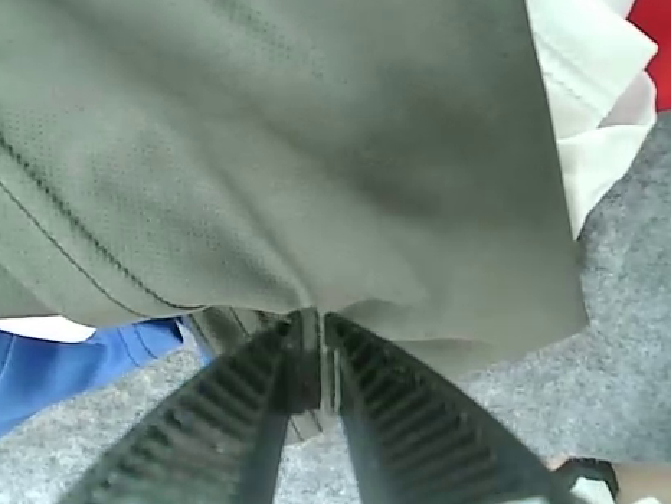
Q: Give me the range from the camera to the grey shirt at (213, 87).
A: about 0.134 m
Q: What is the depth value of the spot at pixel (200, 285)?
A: about 0.164 m
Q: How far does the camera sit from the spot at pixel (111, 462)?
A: about 0.091 m
